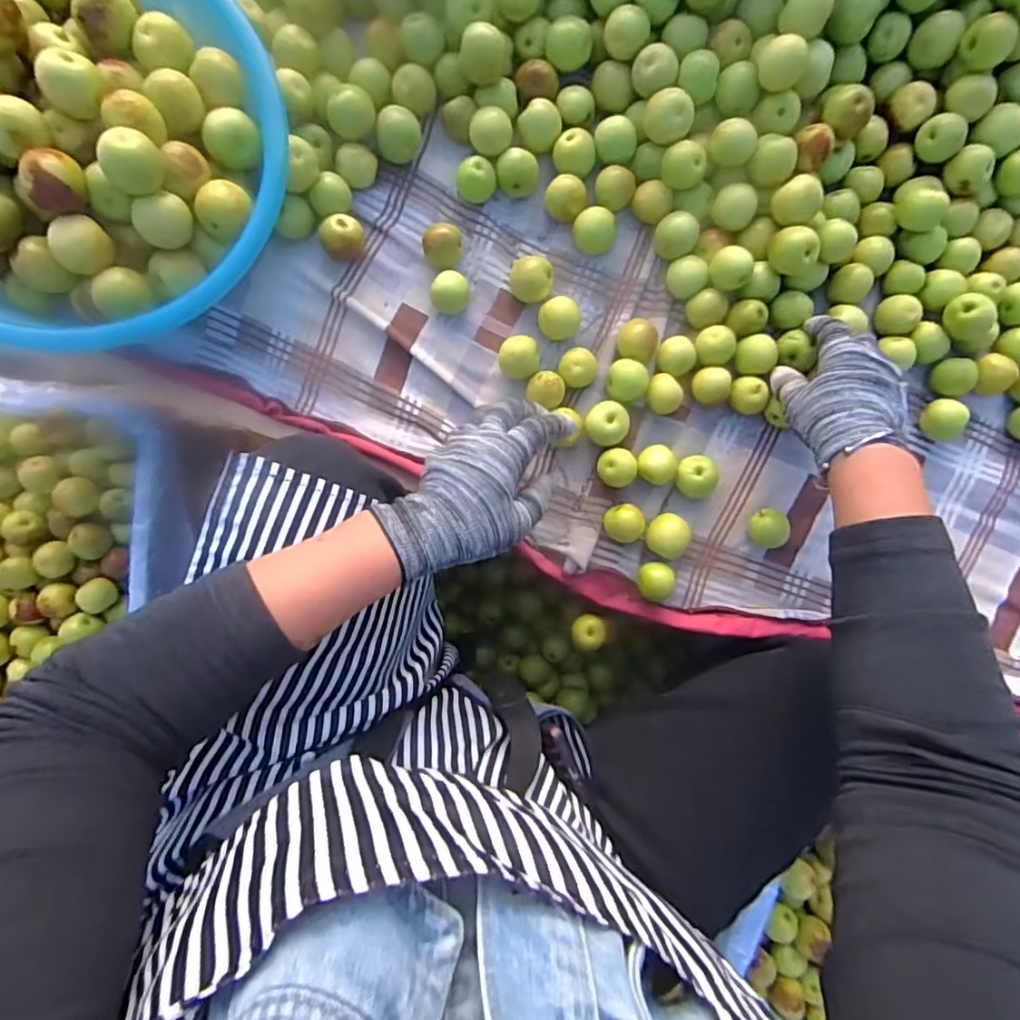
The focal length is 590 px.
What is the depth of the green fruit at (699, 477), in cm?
47.4
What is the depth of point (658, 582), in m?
0.463
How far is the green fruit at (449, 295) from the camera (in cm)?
46.4
